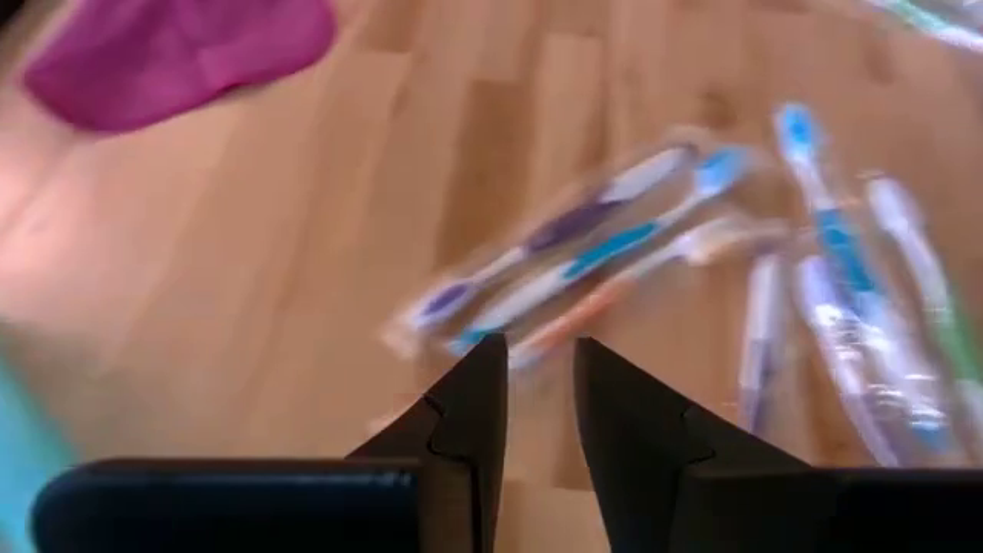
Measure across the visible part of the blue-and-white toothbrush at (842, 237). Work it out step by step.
Physical size ~ 19.9 cm
Opposite edges: (780, 107), (944, 451)
Size in the image = sqrt((944 - 780)**2 + (451 - 107)**2) = 381 px
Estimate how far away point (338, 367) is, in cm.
22.4
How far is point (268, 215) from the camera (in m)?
0.263
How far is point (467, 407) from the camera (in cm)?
7.2
